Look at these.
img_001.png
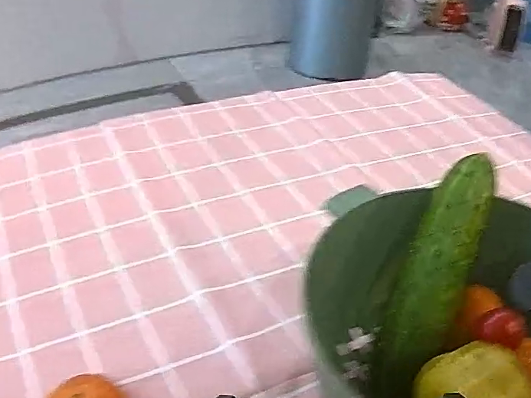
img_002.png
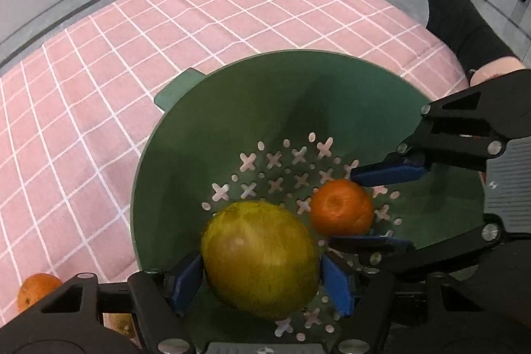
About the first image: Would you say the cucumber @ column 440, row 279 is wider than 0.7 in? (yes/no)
yes
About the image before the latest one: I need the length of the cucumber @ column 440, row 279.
5.0 in, roughly.
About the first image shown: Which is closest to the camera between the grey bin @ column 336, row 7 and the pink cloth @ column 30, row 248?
the pink cloth
